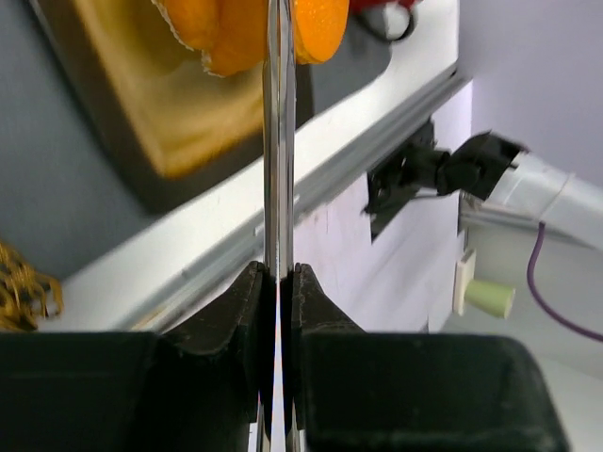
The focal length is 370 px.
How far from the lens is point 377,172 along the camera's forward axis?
51.6 centimetres

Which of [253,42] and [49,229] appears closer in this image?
[253,42]

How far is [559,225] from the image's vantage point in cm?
44.7

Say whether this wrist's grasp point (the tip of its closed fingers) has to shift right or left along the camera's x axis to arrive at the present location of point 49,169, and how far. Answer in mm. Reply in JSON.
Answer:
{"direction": "left", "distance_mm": 141}

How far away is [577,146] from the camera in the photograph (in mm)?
673

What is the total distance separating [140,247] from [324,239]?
9.41 inches

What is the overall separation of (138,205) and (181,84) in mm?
93

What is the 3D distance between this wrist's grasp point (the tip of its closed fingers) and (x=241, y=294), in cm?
4.5

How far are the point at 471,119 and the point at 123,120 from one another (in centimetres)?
72.9

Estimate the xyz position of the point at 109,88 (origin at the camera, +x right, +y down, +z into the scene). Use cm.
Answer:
(-11.0, -8.4, 21.8)

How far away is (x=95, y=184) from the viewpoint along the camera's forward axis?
241mm

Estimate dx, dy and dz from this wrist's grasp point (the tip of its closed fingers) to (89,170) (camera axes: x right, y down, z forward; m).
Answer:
(-0.126, -0.054, 0.086)

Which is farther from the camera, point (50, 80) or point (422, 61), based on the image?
point (422, 61)

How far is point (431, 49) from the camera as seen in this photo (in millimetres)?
555

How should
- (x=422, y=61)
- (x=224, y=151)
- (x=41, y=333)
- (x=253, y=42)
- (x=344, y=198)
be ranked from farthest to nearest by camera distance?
(x=422, y=61)
(x=344, y=198)
(x=224, y=151)
(x=253, y=42)
(x=41, y=333)

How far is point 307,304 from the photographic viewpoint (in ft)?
0.319

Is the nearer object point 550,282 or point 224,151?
point 224,151

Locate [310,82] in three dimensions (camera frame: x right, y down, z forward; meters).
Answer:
(0.016, -0.145, 0.362)

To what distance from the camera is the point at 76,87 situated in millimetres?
203

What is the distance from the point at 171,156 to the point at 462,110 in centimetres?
63.1

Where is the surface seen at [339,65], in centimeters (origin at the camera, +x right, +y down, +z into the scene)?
(4.9, -17.7, 39.7)

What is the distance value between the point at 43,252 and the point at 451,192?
471 millimetres

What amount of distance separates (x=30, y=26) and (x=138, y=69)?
0.190 feet

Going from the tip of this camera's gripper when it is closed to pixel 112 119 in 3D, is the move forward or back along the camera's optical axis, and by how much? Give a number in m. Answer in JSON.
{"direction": "forward", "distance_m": 0.072}

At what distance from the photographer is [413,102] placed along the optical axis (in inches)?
21.95

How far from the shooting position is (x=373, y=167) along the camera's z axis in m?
0.508

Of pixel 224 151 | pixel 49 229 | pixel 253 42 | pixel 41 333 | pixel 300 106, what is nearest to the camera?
pixel 41 333
